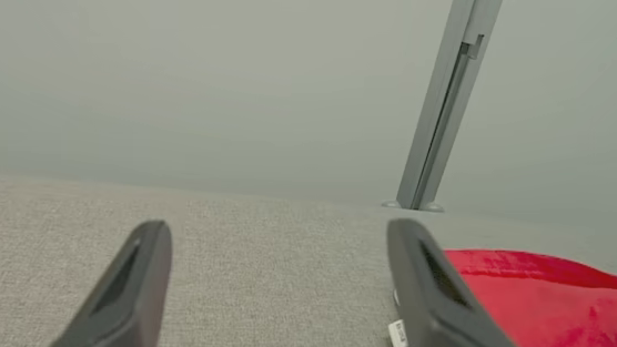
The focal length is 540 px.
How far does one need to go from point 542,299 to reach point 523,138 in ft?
1.84

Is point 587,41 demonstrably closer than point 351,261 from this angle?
No

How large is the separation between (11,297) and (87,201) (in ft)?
0.46

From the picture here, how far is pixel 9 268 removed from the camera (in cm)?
32.1

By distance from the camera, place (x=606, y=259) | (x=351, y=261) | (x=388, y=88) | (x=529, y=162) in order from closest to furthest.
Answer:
(x=351, y=261) < (x=606, y=259) < (x=388, y=88) < (x=529, y=162)

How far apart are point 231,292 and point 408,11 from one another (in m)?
0.51

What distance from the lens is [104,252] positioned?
0.36 m

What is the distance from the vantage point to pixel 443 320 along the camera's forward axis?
0.08m

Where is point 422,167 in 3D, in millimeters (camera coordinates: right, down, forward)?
(171, -8, 826)

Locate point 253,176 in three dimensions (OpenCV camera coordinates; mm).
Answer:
(-79, 5, 783)

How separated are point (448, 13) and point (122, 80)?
17.10 inches

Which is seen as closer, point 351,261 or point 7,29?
point 351,261

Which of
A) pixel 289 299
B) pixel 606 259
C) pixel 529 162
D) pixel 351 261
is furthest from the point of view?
pixel 529 162

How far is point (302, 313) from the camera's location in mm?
325

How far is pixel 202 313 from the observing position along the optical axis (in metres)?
0.31

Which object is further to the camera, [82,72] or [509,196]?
[509,196]

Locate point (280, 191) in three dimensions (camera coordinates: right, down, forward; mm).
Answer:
(-41, 26, 794)

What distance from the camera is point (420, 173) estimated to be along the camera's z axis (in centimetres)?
82.8

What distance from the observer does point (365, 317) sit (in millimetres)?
330

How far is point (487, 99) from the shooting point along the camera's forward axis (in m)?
0.80

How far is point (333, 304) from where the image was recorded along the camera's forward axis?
0.34m

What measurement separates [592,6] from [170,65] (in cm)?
57.6

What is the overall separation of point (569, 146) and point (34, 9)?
0.77m
